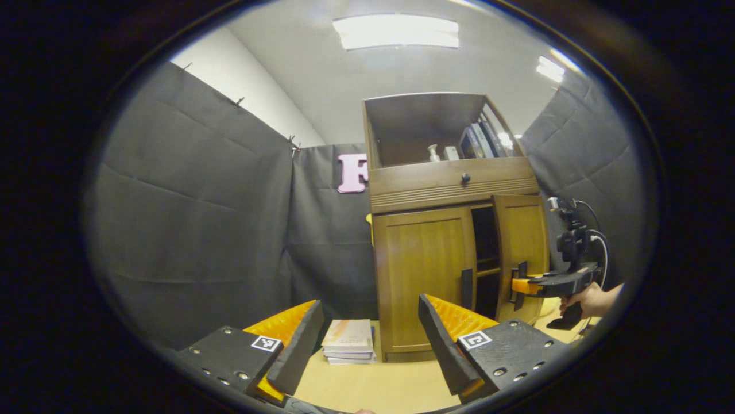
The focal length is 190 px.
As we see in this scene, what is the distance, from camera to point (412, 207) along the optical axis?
1.518 feet

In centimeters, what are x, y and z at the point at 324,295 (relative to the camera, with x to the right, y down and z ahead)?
(-20.8, 47.8, 80.1)

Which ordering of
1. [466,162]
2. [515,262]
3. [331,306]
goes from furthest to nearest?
[331,306]
[466,162]
[515,262]

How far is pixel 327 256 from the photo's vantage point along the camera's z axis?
0.826 metres

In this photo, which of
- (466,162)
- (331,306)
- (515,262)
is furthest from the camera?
(331,306)

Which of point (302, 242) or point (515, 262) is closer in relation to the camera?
point (515, 262)

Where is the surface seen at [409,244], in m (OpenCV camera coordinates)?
(0.106, 0.098, 0.440)

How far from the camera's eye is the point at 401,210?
1.553ft

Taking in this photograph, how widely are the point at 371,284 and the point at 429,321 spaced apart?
29.44 inches

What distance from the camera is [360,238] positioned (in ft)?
2.695

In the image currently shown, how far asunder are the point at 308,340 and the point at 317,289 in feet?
2.692

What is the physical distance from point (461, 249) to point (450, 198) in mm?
150

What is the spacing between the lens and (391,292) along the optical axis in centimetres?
42.3

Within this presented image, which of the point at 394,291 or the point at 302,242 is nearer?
the point at 394,291

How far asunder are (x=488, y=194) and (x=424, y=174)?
0.629 ft

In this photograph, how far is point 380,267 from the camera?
445 mm

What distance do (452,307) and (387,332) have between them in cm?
42.3

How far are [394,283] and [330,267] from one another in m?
0.470

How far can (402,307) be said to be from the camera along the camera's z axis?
408mm

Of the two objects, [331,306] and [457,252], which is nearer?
[457,252]

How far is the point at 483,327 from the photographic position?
7.4cm

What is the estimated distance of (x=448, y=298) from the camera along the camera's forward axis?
0.385 m

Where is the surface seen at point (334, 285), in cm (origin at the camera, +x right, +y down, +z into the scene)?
(-15.6, 41.1, 80.3)
